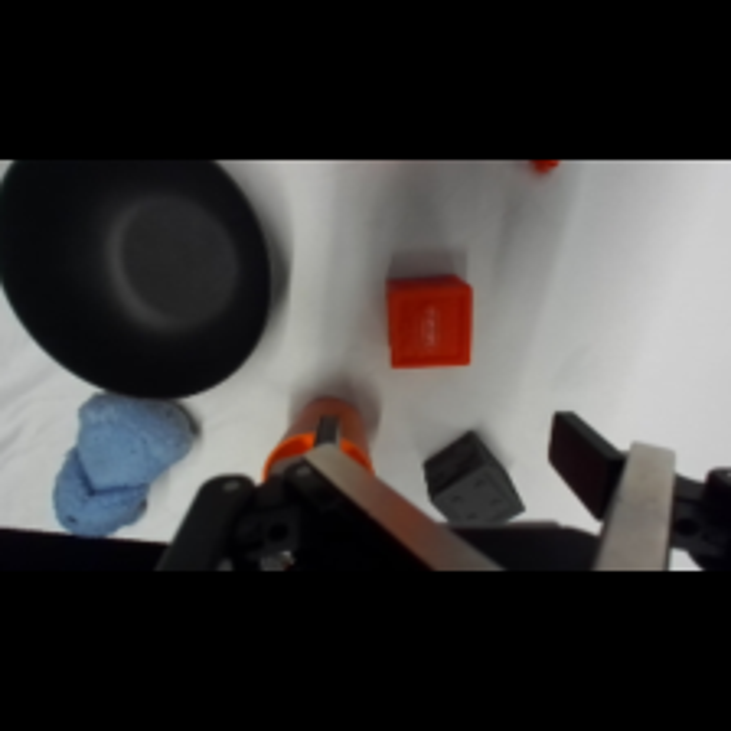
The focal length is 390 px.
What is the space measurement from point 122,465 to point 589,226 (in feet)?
1.330

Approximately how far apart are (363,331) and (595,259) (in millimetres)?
189

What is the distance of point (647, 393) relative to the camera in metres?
0.344

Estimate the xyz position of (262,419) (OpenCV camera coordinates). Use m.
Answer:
(-0.093, 0.044, 0.353)

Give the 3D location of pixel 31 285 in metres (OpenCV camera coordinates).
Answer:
(-0.230, -0.058, 0.270)

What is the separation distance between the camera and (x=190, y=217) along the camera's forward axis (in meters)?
0.298

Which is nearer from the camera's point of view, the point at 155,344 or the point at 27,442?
the point at 155,344

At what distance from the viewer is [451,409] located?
34.9 centimetres

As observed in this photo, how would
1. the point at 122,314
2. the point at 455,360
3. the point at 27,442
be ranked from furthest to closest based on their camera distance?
1. the point at 27,442
2. the point at 122,314
3. the point at 455,360

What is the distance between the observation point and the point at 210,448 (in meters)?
0.364

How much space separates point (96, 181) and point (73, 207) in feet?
0.082

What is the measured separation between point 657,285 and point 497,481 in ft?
0.662

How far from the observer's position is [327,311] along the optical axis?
0.321m

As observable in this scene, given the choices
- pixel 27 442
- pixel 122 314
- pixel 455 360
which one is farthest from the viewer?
pixel 27 442

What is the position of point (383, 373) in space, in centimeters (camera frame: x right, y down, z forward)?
(1.4, 0.3, 33.8)

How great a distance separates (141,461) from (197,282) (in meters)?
0.150

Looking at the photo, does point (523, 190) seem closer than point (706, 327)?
Yes

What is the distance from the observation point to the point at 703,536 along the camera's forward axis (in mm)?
100

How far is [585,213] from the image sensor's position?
29.7cm

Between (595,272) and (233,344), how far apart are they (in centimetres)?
28.8

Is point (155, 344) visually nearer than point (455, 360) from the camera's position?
No

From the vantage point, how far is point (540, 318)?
32.2 cm

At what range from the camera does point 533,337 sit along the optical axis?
12.89 inches
